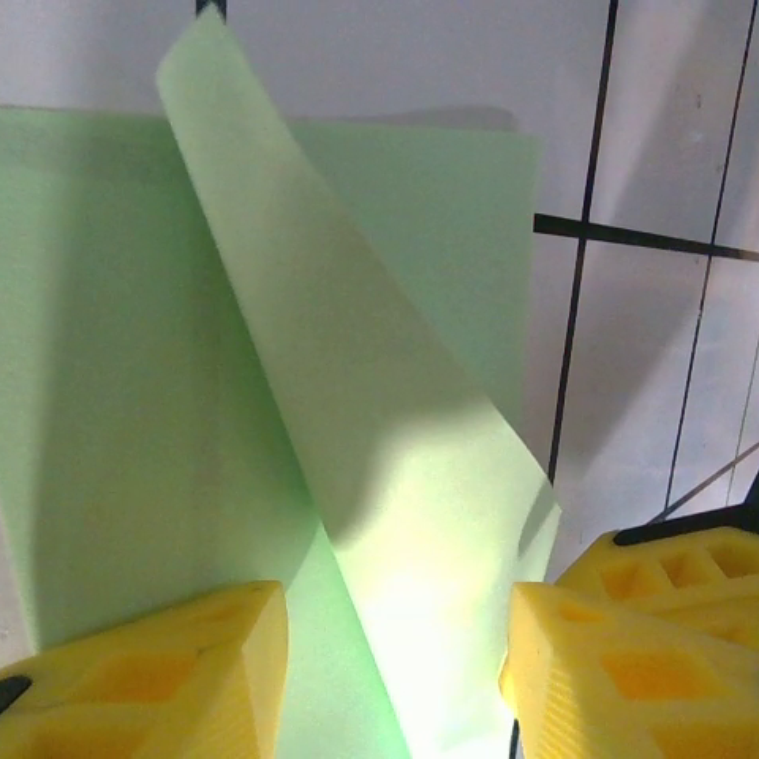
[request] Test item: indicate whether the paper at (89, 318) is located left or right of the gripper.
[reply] Left.
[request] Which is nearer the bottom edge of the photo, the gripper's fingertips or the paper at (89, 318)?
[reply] The gripper's fingertips.
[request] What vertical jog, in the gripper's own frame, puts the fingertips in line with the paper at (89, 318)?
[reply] 48 mm up.
